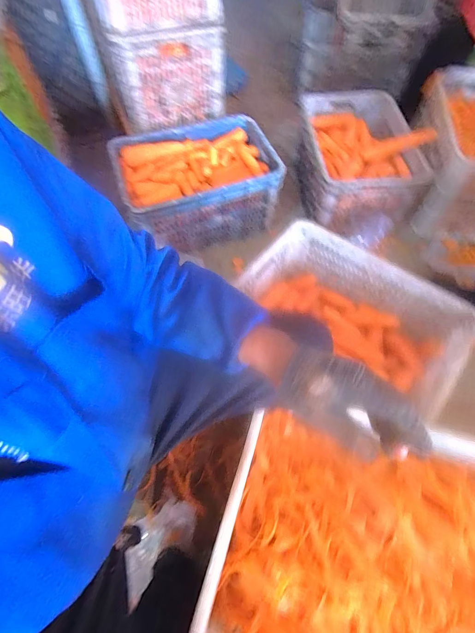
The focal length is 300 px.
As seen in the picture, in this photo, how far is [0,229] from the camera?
0.207 metres

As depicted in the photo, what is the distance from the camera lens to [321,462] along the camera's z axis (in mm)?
645

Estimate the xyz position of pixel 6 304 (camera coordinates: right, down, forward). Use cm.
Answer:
(-15.3, -0.8, 20.1)

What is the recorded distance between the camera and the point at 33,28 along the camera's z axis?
124.6 centimetres

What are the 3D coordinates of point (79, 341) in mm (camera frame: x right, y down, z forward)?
(-127, 20, 245)

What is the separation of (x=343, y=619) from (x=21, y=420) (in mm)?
553

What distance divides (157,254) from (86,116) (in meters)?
1.467

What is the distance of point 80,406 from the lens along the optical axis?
0.242m

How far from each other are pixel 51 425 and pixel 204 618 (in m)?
0.441

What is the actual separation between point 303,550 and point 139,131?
1.322 metres

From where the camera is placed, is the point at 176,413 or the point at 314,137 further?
the point at 314,137

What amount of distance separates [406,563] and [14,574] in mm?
603

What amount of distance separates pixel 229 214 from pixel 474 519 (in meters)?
1.000

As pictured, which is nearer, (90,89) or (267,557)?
(267,557)

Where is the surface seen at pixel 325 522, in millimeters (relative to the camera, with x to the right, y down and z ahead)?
(163, 381, 560)

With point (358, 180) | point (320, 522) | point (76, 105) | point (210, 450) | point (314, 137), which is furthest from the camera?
point (76, 105)

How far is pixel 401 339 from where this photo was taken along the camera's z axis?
82.9 centimetres

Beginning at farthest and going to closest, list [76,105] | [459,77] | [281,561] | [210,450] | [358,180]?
1. [76,105]
2. [459,77]
3. [358,180]
4. [210,450]
5. [281,561]

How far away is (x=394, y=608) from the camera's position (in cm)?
48.8

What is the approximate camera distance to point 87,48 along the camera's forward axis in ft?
3.992

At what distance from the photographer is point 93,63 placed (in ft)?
4.104

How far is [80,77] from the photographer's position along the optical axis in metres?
1.325

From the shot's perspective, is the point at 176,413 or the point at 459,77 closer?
the point at 176,413
